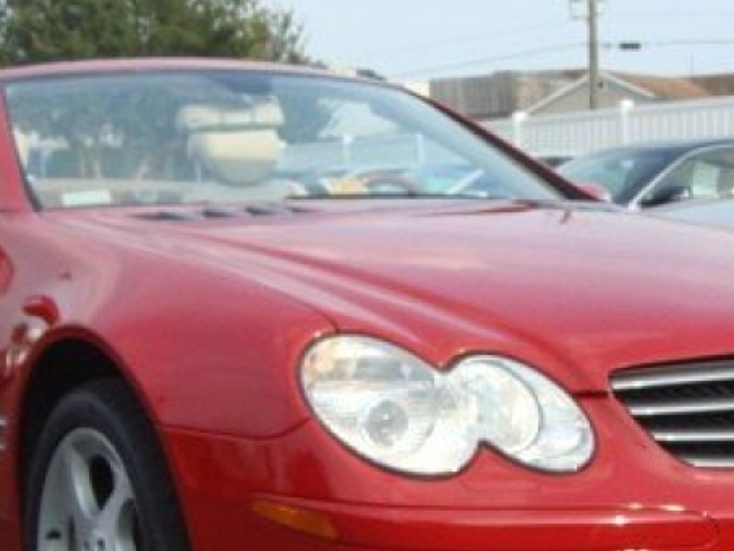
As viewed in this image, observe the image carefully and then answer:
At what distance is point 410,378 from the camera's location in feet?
10.5

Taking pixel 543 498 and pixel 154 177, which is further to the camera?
pixel 154 177

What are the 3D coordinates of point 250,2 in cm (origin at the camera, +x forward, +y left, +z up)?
(3618, 211, 493)

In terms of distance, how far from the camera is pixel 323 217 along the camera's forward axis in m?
4.30

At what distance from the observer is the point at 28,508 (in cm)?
390

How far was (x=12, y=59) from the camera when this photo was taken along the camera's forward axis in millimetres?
35726

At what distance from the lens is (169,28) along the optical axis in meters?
34.7

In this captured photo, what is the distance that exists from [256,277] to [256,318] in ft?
0.64

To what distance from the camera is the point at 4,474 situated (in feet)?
13.2

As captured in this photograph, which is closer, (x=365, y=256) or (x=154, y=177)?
(x=365, y=256)

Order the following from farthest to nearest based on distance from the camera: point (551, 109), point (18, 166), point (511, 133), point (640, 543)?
point (551, 109), point (511, 133), point (18, 166), point (640, 543)

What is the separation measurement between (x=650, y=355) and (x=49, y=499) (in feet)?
4.15

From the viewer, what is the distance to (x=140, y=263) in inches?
147

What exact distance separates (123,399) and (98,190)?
3.62ft

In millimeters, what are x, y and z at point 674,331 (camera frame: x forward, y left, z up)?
(3344, -524, -95)

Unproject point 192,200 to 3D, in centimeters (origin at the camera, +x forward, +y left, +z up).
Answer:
(463, 41, 17)

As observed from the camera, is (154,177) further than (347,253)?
Yes

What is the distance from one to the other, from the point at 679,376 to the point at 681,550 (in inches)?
12.9

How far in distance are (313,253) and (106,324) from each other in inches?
16.8

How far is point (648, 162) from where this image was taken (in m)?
13.7

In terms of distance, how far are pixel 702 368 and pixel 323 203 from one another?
154 cm

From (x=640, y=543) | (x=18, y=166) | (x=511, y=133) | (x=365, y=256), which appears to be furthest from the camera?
(x=511, y=133)

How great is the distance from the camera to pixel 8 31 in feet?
118
